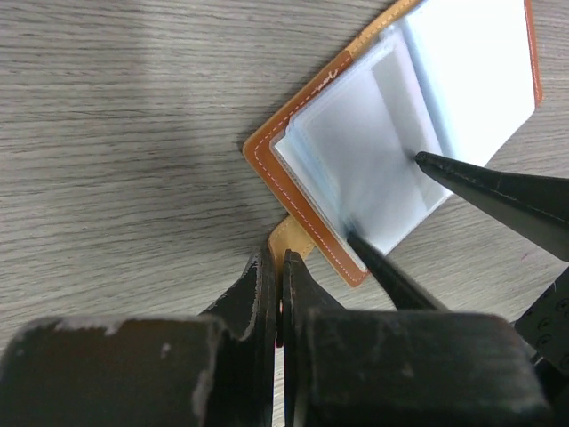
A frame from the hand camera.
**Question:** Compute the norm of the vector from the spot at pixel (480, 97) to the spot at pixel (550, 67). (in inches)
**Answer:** ~2.7 inches

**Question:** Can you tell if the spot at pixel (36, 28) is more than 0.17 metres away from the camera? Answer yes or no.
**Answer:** no

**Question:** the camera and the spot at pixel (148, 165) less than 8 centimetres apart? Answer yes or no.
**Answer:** no

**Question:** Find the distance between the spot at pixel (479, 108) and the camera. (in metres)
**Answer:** ~0.177 metres

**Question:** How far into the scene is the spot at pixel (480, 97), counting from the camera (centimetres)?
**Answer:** ~17.6 centimetres

